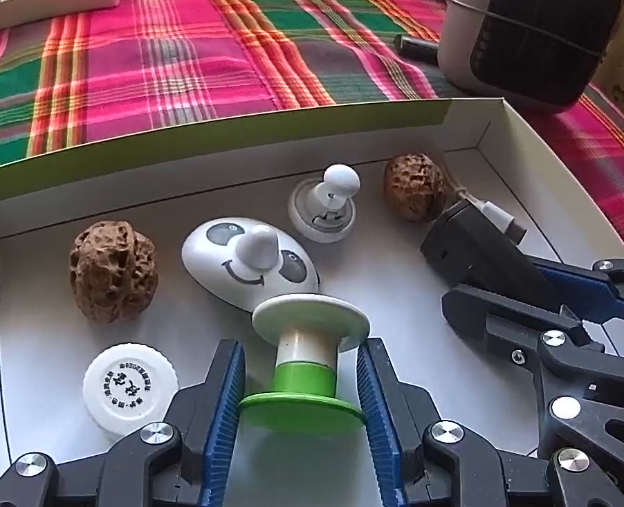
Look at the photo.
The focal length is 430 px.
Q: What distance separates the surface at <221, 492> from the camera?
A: 7.7 cm.
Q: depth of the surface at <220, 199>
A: It's about 16.3 cm away.
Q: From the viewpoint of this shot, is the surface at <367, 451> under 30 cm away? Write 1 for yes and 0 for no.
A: 1
